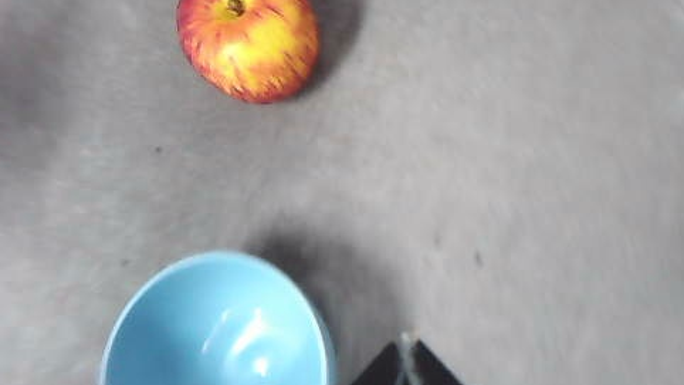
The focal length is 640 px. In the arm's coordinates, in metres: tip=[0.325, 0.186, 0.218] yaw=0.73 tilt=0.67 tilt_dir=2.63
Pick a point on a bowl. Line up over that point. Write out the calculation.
Bowl: pixel (213, 371)
Where the gripper would land: (504, 383)
Error right in the image ≈ -0.166 m
Error up in the image ≈ 0.006 m
Image right, in the arm's axes = (cos(yaw), sin(yaw)) = (cos(0.73), sin(0.73)) = (0.745, 0.667)
Image up, in the arm's axes = (-sin(yaw), cos(yaw)) = (-0.667, 0.745)
Move = error right * image right + error up * image up = -0.166 * (0.745, 0.667) + 0.006 * (-0.667, 0.745) = (-0.128, -0.106) m
New position = tip + move = (0.325, 0.186) + (-0.128, -0.106) = (0.197, 0.080) m
Distance to move = sqrt((-0.128)^2 + (-0.106)^2) = 0.166 m
Lined up already (within 0.02 m)? 0.166 >= 0.02, so no
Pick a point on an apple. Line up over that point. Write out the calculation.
Apple: pixel (249, 26)
Where the gripper would land: (504, 383)
Error right in the image ≈ -0.120 m
Error up in the image ≈ 0.178 m
Image right, in the arm's axes = (cos(yaw), sin(yaw)) = (cos(0.73), sin(0.73)) = (0.745, 0.667)
Image up, in the arm's axes = (-sin(yaw), cos(yaw)) = (-0.667, 0.745)
Move = error right * image right + error up * image up = -0.120 * (0.745, 0.667) + 0.178 * (-0.667, 0.745) = (-0.208, 0.053) m
New position = tip + move = (0.325, 0.186) + (-0.208, 0.053) = (0.117, 0.239) m
Distance to move = sqrt((-0.208)^2 + 0.053^2) = 0.215 m
Lined up already (within 0.02 m)? 0.215 >= 0.02, so no
